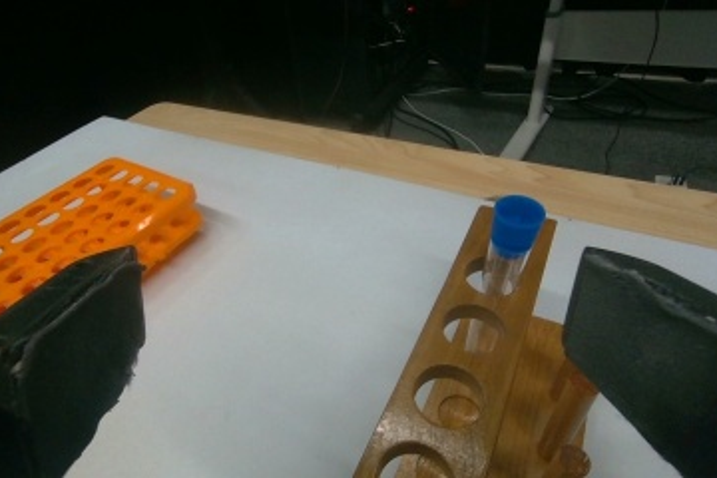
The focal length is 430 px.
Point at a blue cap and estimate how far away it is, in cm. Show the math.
Position in the image: (518, 212)
Edges: (518, 196), (518, 255)
Size in pixels = 255 - 196 = 59 px
True size ≈ 2.1 cm
Distance = focal length · true size / size in pixels = 430 · 2.1 / 59 = 15.3 cm
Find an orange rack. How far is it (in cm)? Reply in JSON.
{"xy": [122, 206], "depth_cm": 34.8}
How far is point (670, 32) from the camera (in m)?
1.218
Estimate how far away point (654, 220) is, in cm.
33.0
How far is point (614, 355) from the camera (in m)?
0.074
